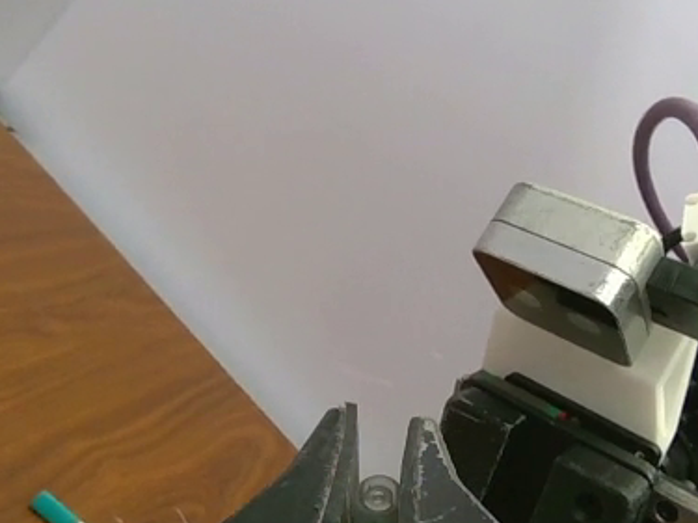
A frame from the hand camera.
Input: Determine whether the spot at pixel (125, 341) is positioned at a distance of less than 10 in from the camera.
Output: no
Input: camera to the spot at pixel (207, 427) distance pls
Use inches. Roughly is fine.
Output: I'd estimate 27 in.
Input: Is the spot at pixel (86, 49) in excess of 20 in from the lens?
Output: yes
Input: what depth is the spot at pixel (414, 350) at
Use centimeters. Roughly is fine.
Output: Estimated at 80 cm.
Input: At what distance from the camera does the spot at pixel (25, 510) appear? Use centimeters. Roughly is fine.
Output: Looks like 46 cm.
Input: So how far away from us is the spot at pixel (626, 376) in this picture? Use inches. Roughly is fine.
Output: About 7 in from the camera.
